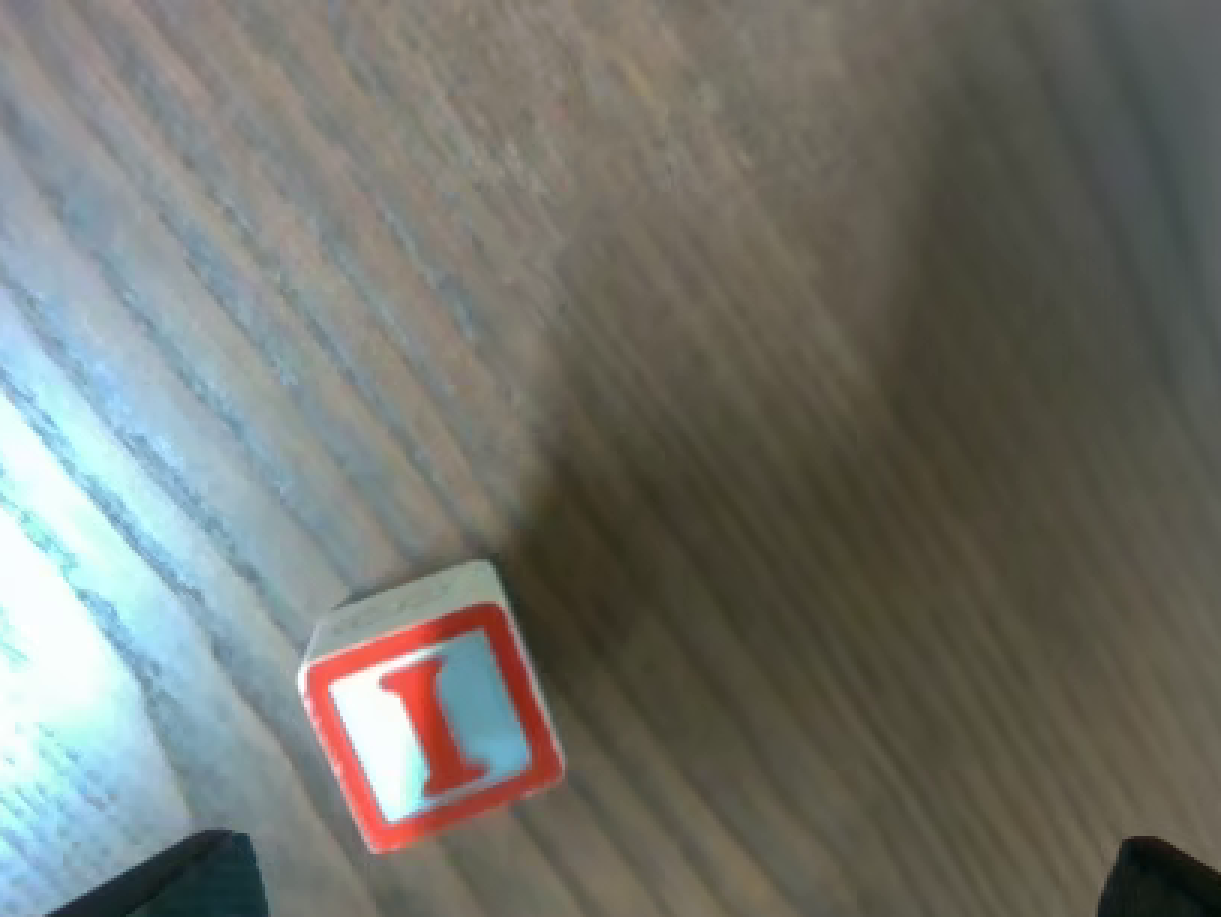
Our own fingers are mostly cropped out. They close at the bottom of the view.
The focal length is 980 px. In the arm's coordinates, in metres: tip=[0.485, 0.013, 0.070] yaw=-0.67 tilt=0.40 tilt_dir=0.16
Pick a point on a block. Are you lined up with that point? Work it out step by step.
Block: at (428, 711)
Spot straight below the gripper: (543, 663)
Offset right in the image ~ -0.020 m
Offset up in the image ~ 0.003 m
Image right, in the arm's axes = (cos(yaw), sin(yaw)) = (cos(-0.67), sin(-0.67)) = (0.784, -0.621)
Image up, in the arm's axes = (-sin(yaw), cos(yaw)) = (0.621, 0.784)
Move = offset right * image right + offset up * image up = -0.020 * (0.784, -0.621) + 0.003 * (0.621, 0.784) = (-0.014, 0.015) m
Target = tip + move = (0.485, 0.013) + (-0.014, 0.015) = (0.471, 0.028) m
Length of the move = sqrt((-0.014)**2 + 0.015**2) = 0.021 m
Lined up (within 0.02 m)? 0.021 >= 0.02, so no
